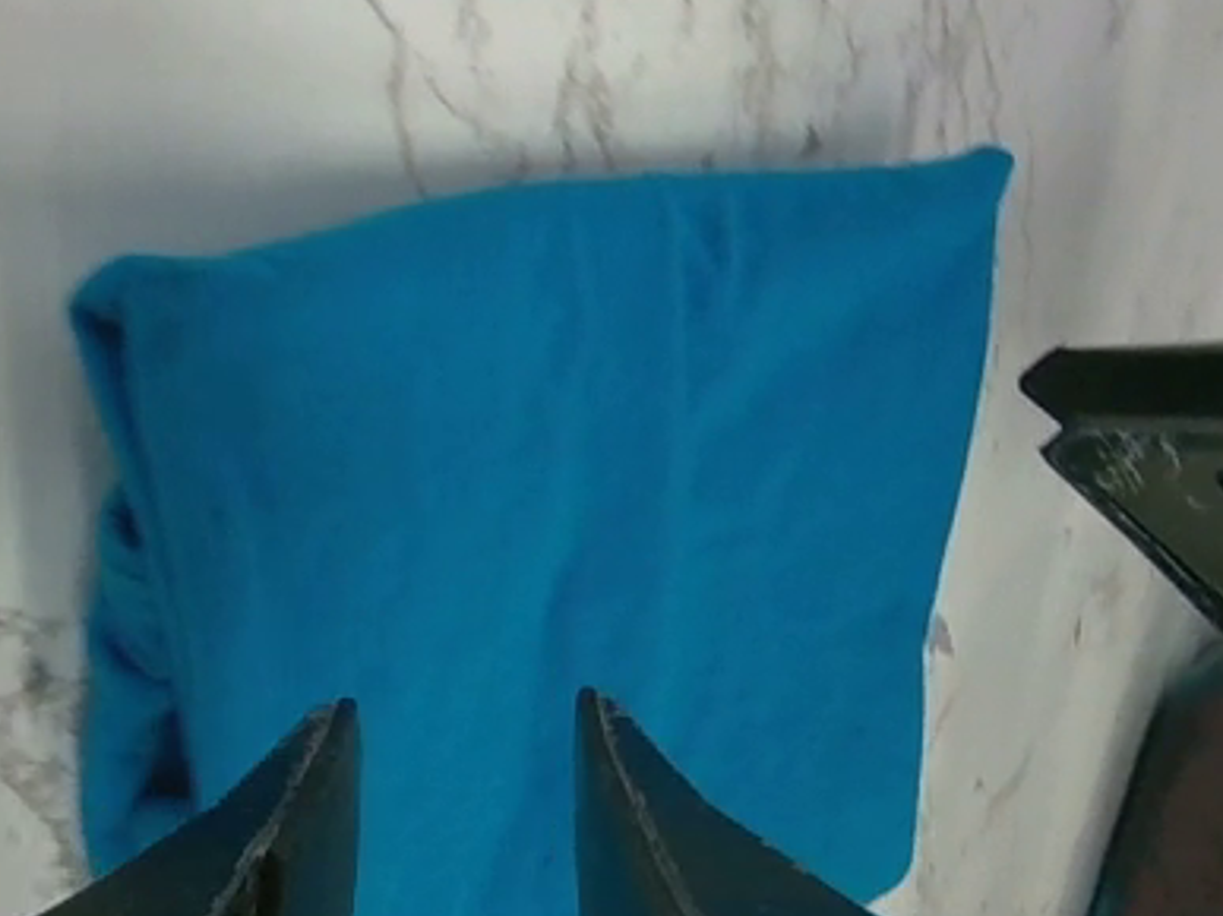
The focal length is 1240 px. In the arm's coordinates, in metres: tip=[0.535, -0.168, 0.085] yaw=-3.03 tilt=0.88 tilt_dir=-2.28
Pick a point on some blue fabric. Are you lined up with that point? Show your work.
Blue fabric: at (478, 456)
Where the gripper would land, going straight down: (258, 620)
Gap right in the picture: about 0.046 m
Gap up in the picture: about 0.016 m
Picture right, in the arm's axes = (cos(yaw), sin(yaw)) = (cos(-3.03), sin(-3.03)) = (-0.994, -0.111)
Picture up, in the arm's axes = (-sin(yaw), cos(yaw)) = (0.111, -0.994)
Move = gap right * picture right + gap up * picture up = 0.046 * (-0.994, -0.111) + 0.016 * (0.111, -0.994) = (-0.044, -0.021) m
Goal = tip + move = (0.535, -0.168) + (-0.044, -0.021) = (0.491, -0.189) m
Length of the move = sqrt((-0.044)^2 + (-0.021)^2) = 0.049 m
Lined up (within 0.02 m)? 0.049 >= 0.02, so no
